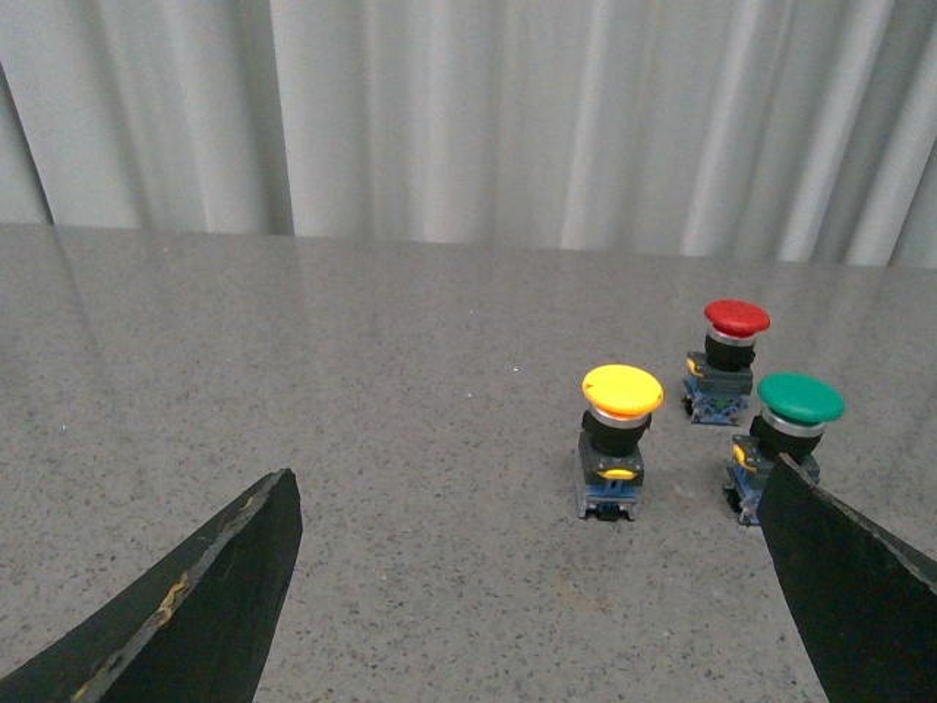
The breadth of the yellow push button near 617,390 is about 38 millimeters.
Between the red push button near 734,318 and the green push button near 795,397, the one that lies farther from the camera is the red push button.
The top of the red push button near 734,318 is 76 millimeters above the work surface.
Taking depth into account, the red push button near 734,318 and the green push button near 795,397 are 85 millimeters apart.
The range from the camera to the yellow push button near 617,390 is 280 millimeters.
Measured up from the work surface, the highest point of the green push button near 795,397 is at 75 millimeters.
